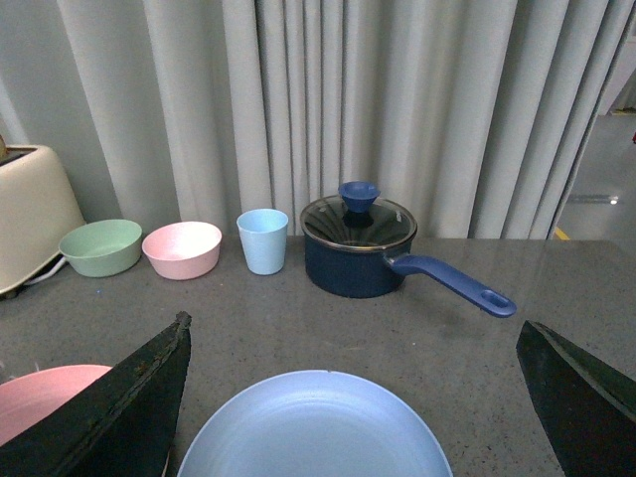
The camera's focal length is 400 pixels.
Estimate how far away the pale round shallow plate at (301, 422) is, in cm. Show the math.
True size ≈ 19.7 cm
Edges: (206, 423), (424, 423)
Apparent size = 424 - 206 = 218 px
Distance from the camera = focal length * true size / apparent size = 400 * 19.7 / 218 = 36.1 cm
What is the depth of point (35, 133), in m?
0.626
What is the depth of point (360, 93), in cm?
59.7
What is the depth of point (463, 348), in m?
0.477
